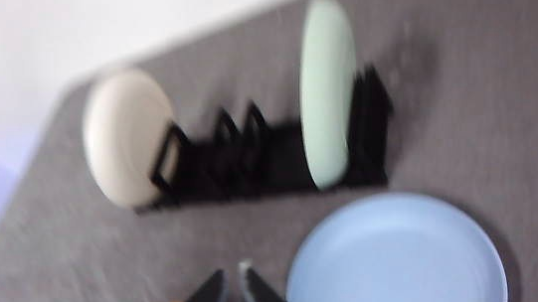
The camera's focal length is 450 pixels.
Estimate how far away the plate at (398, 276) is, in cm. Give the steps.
Physical span ≈ 20.3 cm
Edges: (290, 279), (505, 283)
Apparent span = √((505 − 290)² + (283 − 279)²) = 215 px
Depth = focal length × physical span ÷ apparent span = 450 × 20.3 ÷ 215 = 42.5 cm
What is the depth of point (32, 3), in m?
0.888
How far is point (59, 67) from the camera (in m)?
1.031
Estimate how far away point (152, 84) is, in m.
0.607
